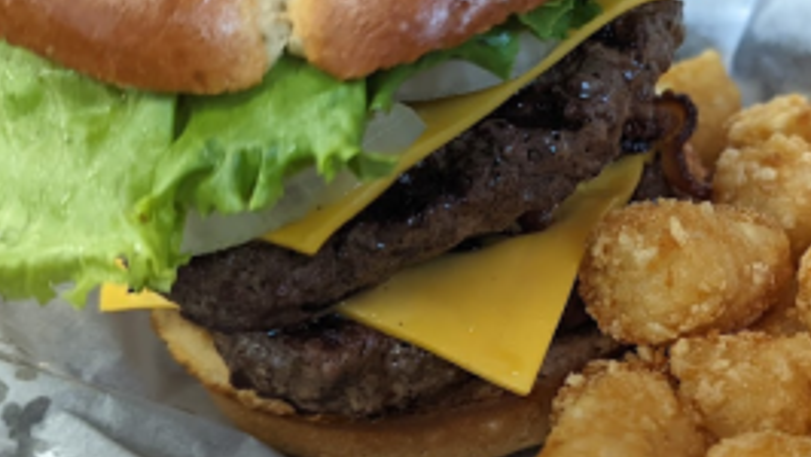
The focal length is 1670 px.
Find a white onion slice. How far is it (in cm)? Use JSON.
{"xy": [300, 190], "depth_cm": 23.7}
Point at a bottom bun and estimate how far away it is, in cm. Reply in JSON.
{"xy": [364, 437], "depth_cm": 26.9}
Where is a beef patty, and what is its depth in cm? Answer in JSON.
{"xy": [458, 184], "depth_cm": 25.5}
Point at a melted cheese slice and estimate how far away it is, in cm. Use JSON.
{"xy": [471, 114], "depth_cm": 24.8}
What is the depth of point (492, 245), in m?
0.269
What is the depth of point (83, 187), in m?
0.235
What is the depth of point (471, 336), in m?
0.258
